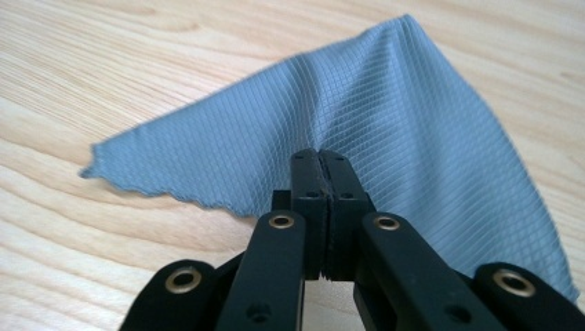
pixel (356,28) distance to camera: 0.194 meters
nearer the camera, pixel (286,55) or pixel (84,131): pixel (84,131)
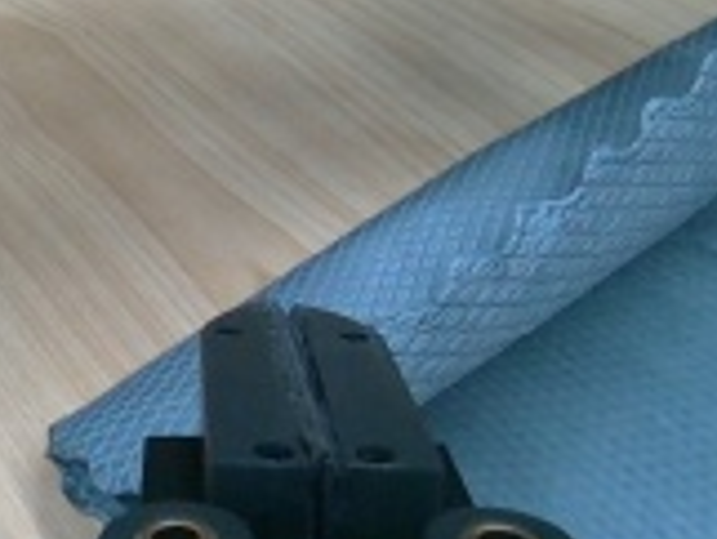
pixel (652,37) distance to camera: 0.269 meters
nearer the camera, pixel (77,37) or pixel (630,318): pixel (630,318)
